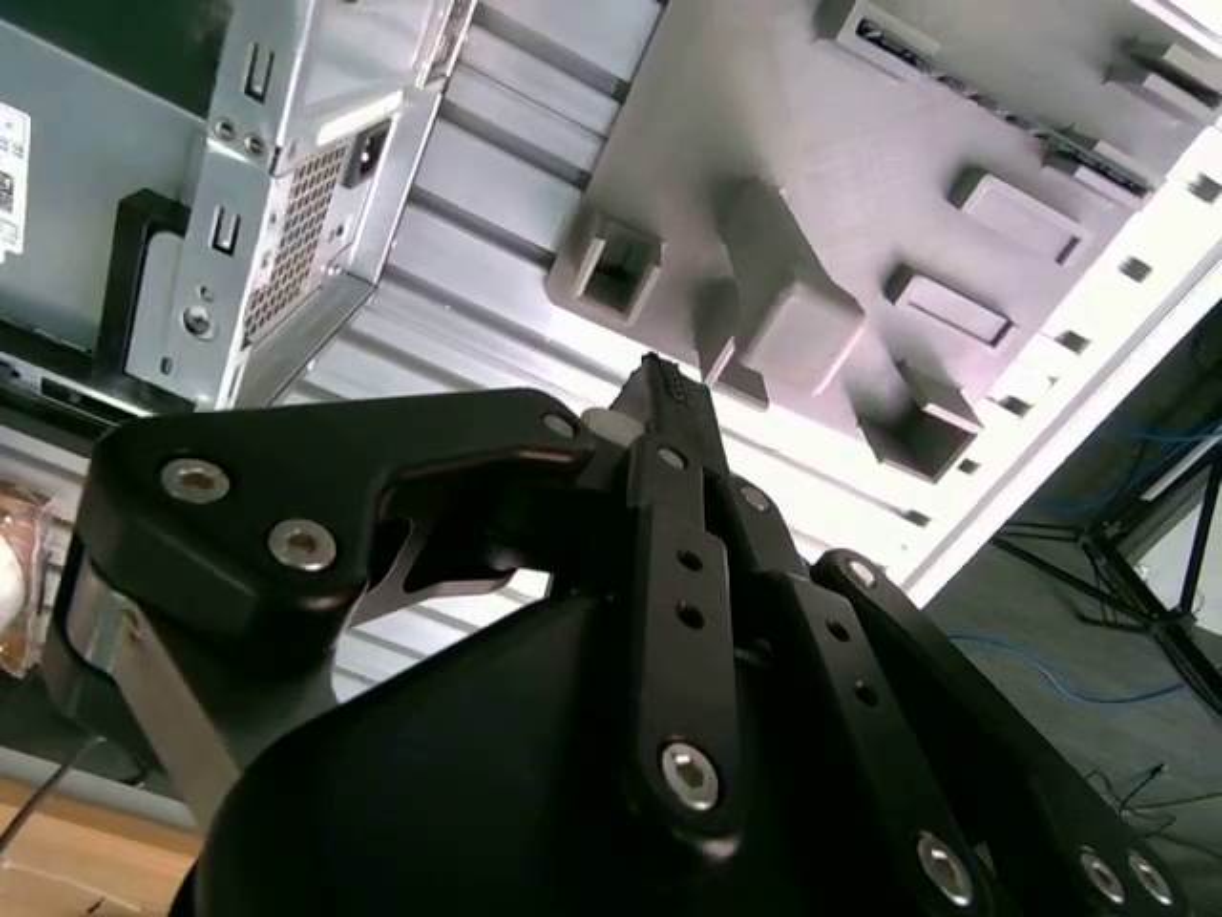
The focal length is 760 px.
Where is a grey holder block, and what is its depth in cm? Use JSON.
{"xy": [936, 430], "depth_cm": 36.1}
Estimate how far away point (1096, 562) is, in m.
1.274
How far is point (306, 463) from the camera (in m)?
0.086
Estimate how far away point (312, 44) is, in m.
0.158
